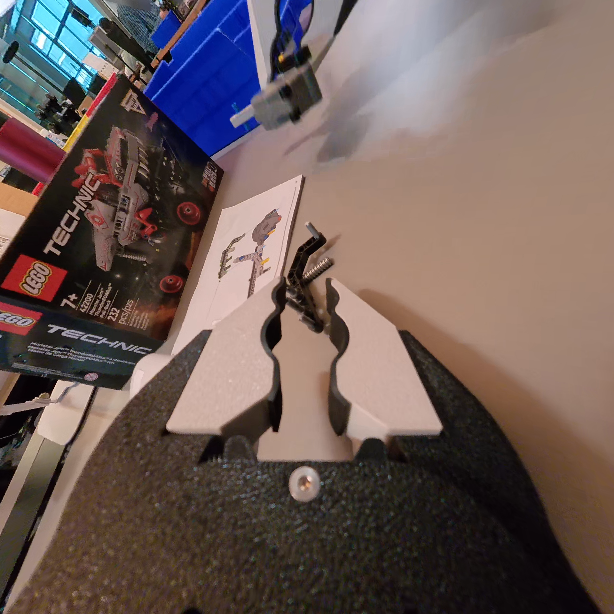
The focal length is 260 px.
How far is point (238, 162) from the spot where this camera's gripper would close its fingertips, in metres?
0.303

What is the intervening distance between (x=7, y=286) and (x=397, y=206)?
30.0 cm

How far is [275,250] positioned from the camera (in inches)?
9.35

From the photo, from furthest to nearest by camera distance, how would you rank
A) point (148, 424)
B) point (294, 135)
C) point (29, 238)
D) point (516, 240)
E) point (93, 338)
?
point (294, 135), point (93, 338), point (29, 238), point (516, 240), point (148, 424)

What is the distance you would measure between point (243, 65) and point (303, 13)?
312 mm

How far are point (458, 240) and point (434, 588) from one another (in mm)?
152

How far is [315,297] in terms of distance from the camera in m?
0.193

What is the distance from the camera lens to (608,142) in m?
0.125

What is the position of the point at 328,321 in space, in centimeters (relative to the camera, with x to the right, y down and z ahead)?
(1.5, 1.0, 17.8)

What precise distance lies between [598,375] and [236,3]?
0.625m

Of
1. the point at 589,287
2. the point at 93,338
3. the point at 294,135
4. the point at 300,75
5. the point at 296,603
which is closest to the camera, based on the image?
the point at 296,603

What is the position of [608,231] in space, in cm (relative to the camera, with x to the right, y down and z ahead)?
(13.1, -3.3, 11.2)

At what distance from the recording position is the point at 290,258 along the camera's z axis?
22.6cm

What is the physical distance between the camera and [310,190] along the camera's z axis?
0.812 ft

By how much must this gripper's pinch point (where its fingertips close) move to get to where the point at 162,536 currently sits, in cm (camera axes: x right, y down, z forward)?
(-2.4, 5.3, -10.9)

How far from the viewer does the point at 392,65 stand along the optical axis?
24.7cm

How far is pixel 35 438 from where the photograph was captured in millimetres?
404

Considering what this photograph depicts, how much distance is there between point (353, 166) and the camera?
22.4 centimetres

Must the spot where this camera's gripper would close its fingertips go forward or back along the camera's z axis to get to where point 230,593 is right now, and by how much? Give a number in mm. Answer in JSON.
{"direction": "back", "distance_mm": 115}

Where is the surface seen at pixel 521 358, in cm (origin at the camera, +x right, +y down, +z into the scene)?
(9.4, 2.2, 11.3)

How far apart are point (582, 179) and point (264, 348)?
0.559 feet

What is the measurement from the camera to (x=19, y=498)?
352 millimetres

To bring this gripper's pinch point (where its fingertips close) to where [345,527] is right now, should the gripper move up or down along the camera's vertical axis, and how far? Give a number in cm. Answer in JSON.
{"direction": "down", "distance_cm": 5.2}

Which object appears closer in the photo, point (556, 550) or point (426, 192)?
point (556, 550)

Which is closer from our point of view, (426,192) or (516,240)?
(516,240)

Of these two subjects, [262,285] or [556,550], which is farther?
[262,285]
